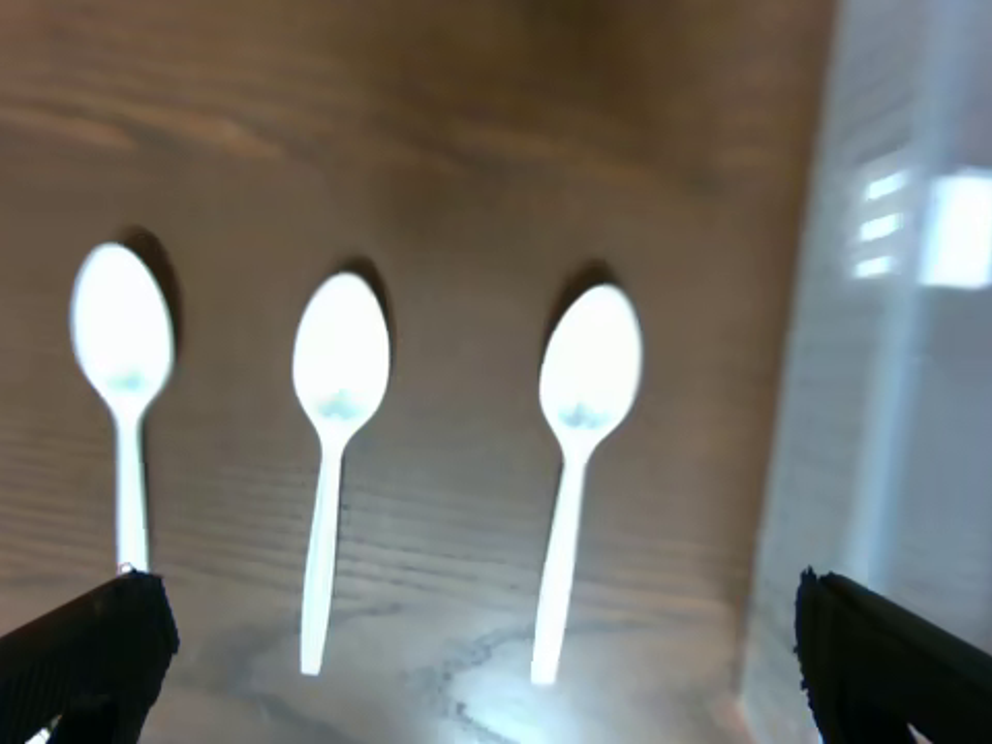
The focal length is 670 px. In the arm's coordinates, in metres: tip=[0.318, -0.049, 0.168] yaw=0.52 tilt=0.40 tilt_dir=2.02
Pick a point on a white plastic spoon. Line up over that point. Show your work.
White plastic spoon: pixel (120, 311)
Spot straight below the gripper: (460, 428)
Offset right in the picture: about -0.131 m
Offset up in the picture: about 0.046 m
Picture right, in the arm's axes = (cos(yaw), sin(yaw)) = (cos(0.52), sin(0.52)) = (0.868, 0.497)
Picture up, in the arm's axes = (-sin(yaw), cos(yaw)) = (-0.497, 0.868)
Move = offset right * picture right + offset up * picture up = -0.131 * (0.868, 0.497) + 0.046 * (-0.497, 0.868) = (-0.137, -0.025) m
Target = tip + move = (0.318, -0.049) + (-0.137, -0.025) = (0.181, -0.074) m
Length of the move = sqrt((-0.137)^2 + (-0.025)^2) = 0.139 m
Lined up before the move (within 0.02 m)? 0.139 >= 0.02, so no
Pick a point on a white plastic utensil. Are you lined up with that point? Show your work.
White plastic utensil: pixel (339, 358)
Spot straight below the gripper: (460, 428)
Offset right in the picture: about -0.047 m
Offset up in the picture: about 0.029 m
Picture right, in the arm's axes = (cos(yaw), sin(yaw)) = (cos(0.52), sin(0.52)) = (0.868, 0.497)
Picture up, in the arm's axes = (-sin(yaw), cos(yaw)) = (-0.497, 0.868)
Move = offset right * picture right + offset up * picture up = -0.047 * (0.868, 0.497) + 0.029 * (-0.497, 0.868) = (-0.055, 0.002) m
Target = tip + move = (0.318, -0.049) + (-0.055, 0.002) = (0.263, -0.047) m
Length of the move = sqrt((-0.055)^2 + 0.002^2) = 0.055 m
Lined up (within 0.02 m)? 0.055 >= 0.02, so no
